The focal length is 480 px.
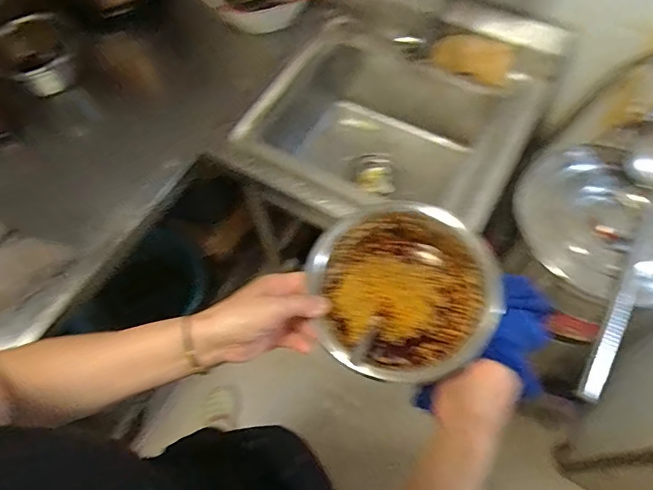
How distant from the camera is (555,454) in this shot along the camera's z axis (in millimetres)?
1345

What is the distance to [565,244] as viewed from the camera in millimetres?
862

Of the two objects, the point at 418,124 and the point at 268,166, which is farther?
the point at 418,124

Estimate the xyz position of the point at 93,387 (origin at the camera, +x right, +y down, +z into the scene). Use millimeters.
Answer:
(-197, 120, 401)

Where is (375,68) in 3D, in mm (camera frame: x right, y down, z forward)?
(105, -380, 1021)

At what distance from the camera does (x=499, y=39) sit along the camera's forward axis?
0.897 metres

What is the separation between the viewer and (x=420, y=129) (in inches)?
42.29

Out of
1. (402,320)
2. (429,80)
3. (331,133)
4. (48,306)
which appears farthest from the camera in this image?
(331,133)

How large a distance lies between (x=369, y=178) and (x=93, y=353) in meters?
0.752

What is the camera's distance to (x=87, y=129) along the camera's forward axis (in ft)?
3.210

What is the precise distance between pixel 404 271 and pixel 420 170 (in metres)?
0.597

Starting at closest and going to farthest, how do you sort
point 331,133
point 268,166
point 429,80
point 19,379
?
point 19,379, point 268,166, point 429,80, point 331,133

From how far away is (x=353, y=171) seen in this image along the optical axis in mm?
1076

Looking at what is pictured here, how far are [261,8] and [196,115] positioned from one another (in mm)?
278

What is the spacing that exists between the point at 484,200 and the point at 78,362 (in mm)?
633

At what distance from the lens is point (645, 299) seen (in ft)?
2.453

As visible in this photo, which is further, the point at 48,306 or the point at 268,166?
the point at 268,166

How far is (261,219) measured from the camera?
1262 millimetres

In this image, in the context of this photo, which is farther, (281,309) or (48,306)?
(48,306)

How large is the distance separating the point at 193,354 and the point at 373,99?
0.839 metres

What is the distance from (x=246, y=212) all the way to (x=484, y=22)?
2.230 feet

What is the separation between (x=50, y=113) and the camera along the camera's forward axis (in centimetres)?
92.2

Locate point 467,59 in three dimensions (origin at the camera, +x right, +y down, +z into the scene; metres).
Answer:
(0.274, -0.359, 0.921)
